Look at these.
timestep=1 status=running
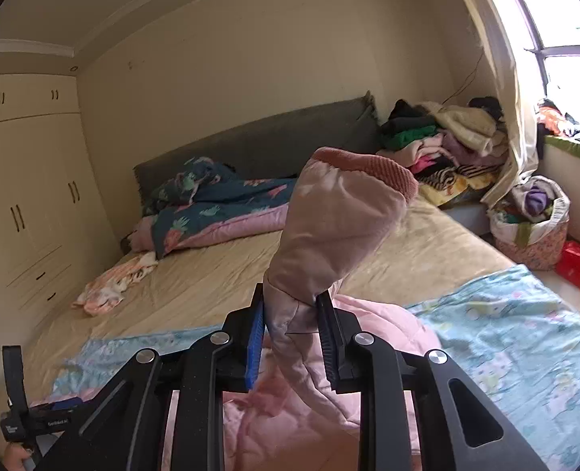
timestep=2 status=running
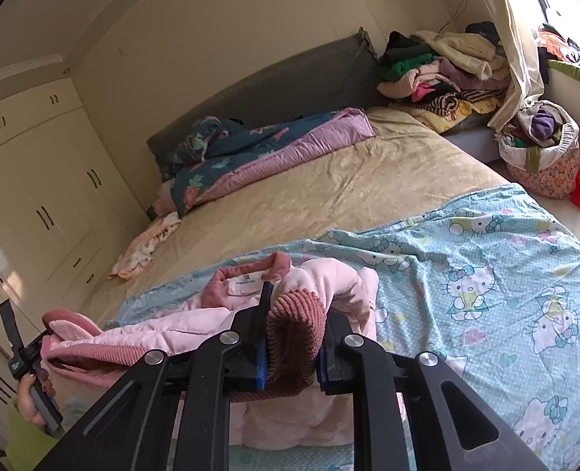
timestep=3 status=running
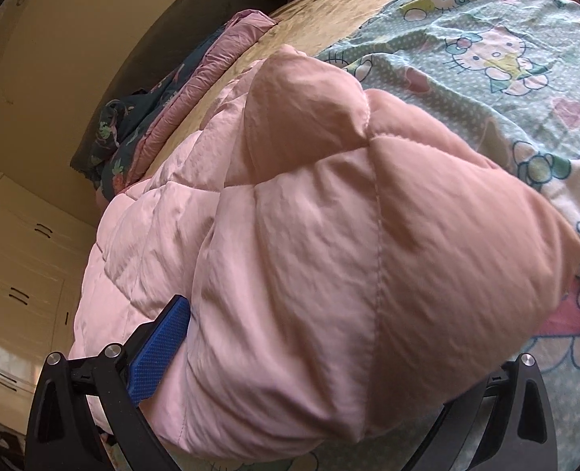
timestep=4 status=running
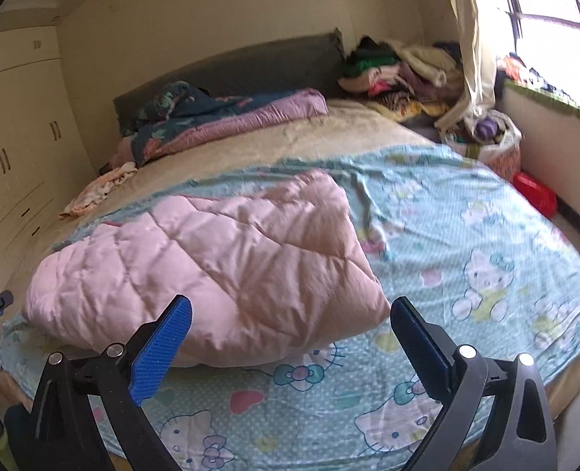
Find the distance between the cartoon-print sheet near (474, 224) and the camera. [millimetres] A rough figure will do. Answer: 326
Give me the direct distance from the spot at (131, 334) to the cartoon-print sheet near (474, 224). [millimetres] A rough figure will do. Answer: 497
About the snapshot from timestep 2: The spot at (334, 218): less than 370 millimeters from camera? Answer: No.
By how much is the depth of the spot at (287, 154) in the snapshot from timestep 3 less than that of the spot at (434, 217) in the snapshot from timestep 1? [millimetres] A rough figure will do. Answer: 756
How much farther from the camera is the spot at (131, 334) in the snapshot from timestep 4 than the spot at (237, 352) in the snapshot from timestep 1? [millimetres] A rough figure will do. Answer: 125
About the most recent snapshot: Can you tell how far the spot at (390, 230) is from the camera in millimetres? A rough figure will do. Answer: 364
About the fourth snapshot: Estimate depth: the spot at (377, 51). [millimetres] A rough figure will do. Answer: 1345
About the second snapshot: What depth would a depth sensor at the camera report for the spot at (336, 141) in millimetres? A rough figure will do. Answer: 1108
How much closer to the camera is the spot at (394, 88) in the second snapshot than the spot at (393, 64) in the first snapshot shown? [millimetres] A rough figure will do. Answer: 371
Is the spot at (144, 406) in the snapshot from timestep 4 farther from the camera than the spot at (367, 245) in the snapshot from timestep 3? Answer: Yes.
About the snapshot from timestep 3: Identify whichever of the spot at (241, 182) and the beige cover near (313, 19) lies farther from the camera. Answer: beige cover near (313, 19)
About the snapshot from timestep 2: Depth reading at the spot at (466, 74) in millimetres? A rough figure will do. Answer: 926
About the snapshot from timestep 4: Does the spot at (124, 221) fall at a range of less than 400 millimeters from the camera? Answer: No.
